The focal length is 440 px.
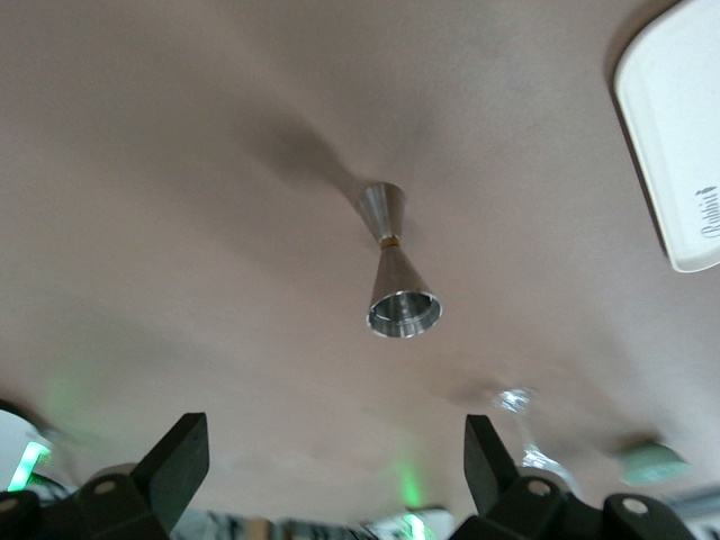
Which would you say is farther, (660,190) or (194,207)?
(660,190)

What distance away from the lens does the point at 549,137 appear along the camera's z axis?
1.068 feet

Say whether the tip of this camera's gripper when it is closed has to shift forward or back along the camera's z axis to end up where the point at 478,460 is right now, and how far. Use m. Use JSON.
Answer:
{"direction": "back", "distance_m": 0.033}

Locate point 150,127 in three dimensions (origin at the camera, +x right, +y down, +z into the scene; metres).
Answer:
(-0.138, -0.095, 0.280)

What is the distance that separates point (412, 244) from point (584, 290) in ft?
0.741

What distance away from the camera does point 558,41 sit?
0.272 m

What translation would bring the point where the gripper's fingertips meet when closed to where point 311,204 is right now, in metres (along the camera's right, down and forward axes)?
(-0.031, -0.118, 0.180)

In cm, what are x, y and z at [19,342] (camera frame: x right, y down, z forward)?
(-33.7, 6.6, 42.3)

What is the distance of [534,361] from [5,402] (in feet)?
2.151

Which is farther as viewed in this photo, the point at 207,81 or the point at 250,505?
the point at 250,505

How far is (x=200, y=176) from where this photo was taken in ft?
1.023

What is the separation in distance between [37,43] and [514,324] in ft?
1.611

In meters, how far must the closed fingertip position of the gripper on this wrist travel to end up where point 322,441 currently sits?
0.584

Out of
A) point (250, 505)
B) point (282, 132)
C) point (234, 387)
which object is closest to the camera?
point (282, 132)

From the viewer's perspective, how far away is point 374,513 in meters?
1.118

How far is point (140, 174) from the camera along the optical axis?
0.999 feet

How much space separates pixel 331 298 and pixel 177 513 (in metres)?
0.313

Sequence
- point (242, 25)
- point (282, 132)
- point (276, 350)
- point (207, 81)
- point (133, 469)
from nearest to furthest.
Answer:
1. point (133, 469)
2. point (242, 25)
3. point (207, 81)
4. point (282, 132)
5. point (276, 350)

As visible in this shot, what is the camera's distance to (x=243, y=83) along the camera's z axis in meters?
0.267

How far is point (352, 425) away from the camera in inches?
26.60

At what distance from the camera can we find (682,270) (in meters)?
0.454

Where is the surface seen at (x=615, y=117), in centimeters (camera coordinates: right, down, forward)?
(18.6, -11.6, 31.9)

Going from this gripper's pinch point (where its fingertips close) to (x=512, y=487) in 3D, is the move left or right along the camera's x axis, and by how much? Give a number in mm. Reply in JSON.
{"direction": "right", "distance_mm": 47}

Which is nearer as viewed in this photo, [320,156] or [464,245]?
[320,156]

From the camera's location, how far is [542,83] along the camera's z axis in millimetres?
292

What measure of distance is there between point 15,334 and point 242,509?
0.695 meters

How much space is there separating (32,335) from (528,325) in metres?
0.530
